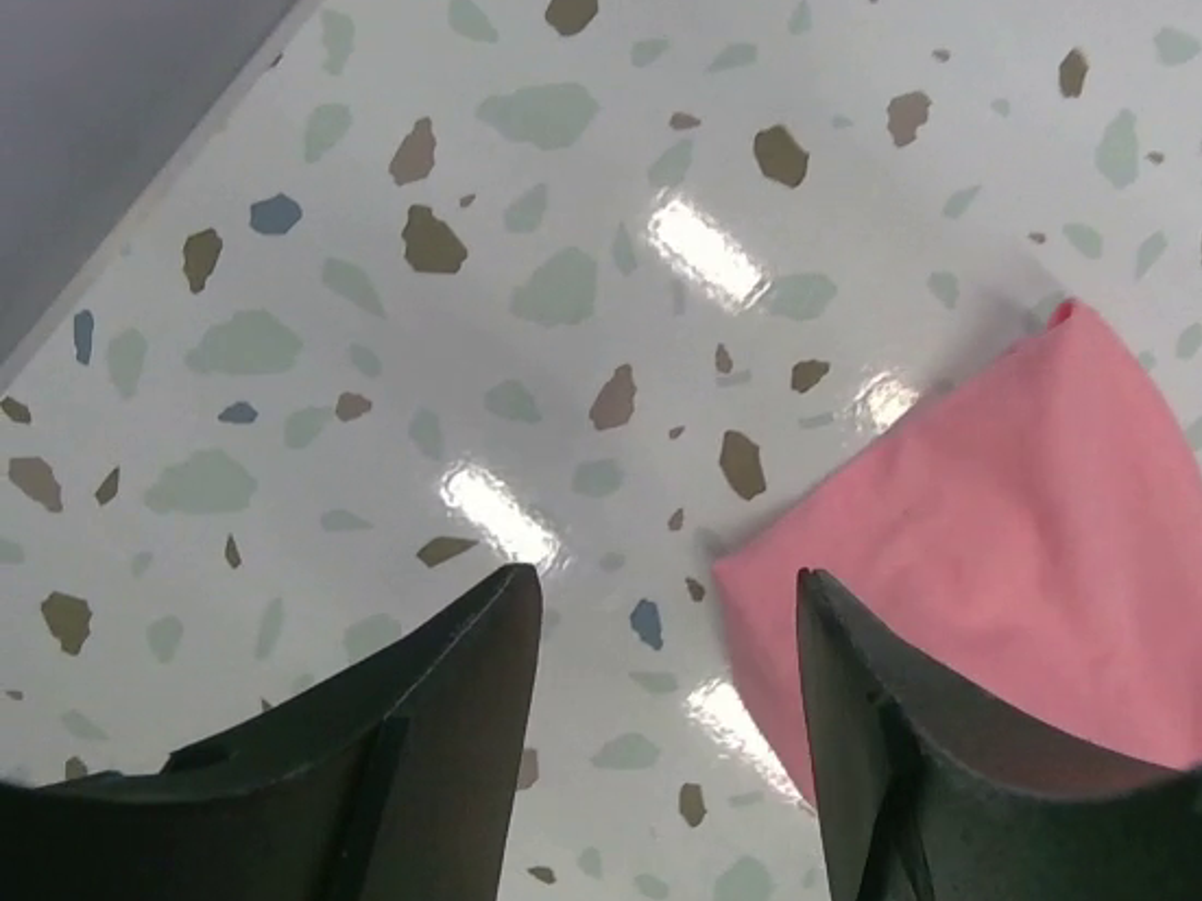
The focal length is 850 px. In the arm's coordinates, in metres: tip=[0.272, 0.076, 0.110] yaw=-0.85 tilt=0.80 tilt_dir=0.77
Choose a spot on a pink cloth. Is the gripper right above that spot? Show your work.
Pink cloth: at (1035, 531)
Where the gripper would land: (696, 511)
Offset right in the picture ≈ 0.102 m
Offset up in the picture ≈ -0.005 m
Picture right, in the arm's axes = (cos(yaw), sin(yaw)) = (cos(-0.85), sin(-0.85)) = (0.660, -0.751)
Picture up, in the arm's axes = (-sin(yaw), cos(yaw)) = (0.751, 0.660)
Move = offset right × picture right + offset up × picture up = 0.102 × (0.660, -0.751) + (-0.005) × (0.751, 0.660) = (0.064, -0.080) m
New position = tip + move = (0.272, 0.076) + (0.064, -0.080) = (0.336, -0.004) m
Distance to move = √(0.064² + (-0.080)²) = 0.102 m
Lined up (within 0.02 m)? 0.102 ≥ 0.02, so no
